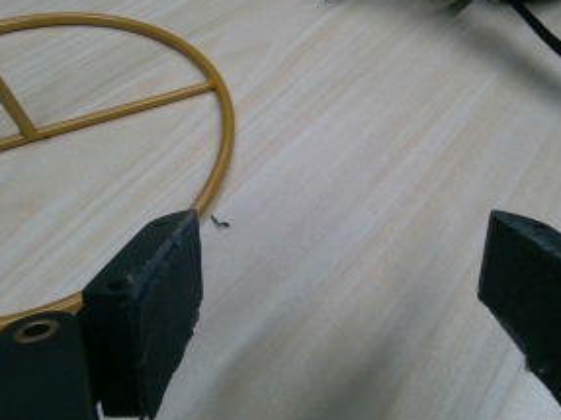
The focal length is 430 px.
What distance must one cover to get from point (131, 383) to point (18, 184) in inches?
4.88

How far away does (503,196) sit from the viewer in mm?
159

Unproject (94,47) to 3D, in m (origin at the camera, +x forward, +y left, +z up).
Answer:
(0.206, 0.088, 0.077)

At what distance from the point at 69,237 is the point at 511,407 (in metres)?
0.150

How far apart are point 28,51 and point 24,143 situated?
0.060 meters

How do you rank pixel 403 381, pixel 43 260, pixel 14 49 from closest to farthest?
1. pixel 403 381
2. pixel 43 260
3. pixel 14 49

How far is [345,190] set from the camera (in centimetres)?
16.0

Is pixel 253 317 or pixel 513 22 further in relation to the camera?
pixel 513 22

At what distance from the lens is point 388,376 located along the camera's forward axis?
0.123 m

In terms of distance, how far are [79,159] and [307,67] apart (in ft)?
0.351

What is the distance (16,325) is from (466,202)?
0.145 m

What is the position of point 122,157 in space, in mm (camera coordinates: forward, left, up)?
(169, 61, 21)

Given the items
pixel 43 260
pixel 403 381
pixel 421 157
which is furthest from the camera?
pixel 421 157

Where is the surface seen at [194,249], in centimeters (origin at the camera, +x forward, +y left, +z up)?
(9.1, 1.8, -0.8)

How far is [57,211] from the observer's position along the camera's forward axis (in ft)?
0.509

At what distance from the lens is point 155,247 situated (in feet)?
0.257

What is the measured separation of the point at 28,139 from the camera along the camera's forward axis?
0.563ft

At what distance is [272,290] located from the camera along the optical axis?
138 millimetres

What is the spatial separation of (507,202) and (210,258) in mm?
113

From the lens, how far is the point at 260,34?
0.699ft

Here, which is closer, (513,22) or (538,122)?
(538,122)

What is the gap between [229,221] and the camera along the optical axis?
0.501 ft

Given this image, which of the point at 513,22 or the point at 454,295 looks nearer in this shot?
the point at 454,295
